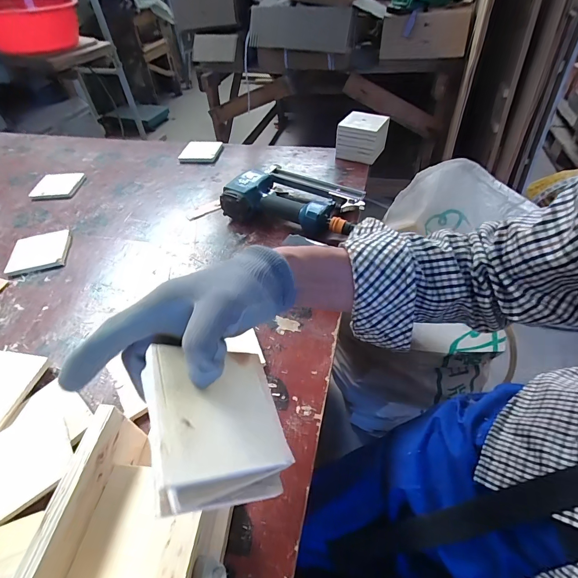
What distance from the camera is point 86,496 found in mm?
266

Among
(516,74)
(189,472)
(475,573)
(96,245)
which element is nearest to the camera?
(189,472)

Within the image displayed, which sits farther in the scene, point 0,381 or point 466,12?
point 466,12

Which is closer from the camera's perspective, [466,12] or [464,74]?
[466,12]

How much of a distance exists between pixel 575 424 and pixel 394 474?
0.669 feet

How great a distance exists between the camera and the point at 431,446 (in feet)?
1.364

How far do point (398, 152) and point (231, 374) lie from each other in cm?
147.5

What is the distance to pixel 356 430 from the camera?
0.952m

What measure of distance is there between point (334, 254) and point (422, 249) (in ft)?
0.312

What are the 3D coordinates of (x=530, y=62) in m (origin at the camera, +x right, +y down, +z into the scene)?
(0.862, -0.810, 1.179)

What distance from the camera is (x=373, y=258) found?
0.300m

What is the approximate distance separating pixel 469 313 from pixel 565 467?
0.179 meters

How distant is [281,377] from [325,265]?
176mm

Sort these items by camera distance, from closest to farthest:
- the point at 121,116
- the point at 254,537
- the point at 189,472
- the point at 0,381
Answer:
the point at 189,472, the point at 254,537, the point at 0,381, the point at 121,116

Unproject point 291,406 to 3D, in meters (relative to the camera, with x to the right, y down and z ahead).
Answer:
(0.003, 0.134, 0.379)

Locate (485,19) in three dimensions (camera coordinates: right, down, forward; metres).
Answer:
(0.717, -0.984, 1.208)

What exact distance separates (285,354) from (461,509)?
259 millimetres

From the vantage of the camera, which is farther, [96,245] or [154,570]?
[96,245]

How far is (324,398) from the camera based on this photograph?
0.383m

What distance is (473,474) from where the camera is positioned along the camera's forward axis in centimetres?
37.8

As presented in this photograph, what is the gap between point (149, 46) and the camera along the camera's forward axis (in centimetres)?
222.2

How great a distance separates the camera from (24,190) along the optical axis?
0.709 metres

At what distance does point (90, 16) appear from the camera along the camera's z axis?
1.667m
